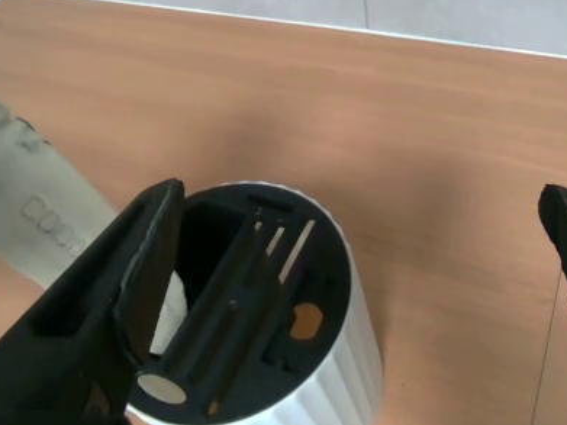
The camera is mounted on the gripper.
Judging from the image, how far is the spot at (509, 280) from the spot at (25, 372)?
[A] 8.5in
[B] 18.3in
B

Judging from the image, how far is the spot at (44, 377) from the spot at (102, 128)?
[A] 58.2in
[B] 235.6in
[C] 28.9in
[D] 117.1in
C

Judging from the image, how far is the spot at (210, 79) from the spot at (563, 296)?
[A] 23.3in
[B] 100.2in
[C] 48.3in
A

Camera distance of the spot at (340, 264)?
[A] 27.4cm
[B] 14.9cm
A

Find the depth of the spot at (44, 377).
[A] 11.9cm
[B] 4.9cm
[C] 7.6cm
C

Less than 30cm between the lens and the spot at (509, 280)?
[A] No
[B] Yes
A

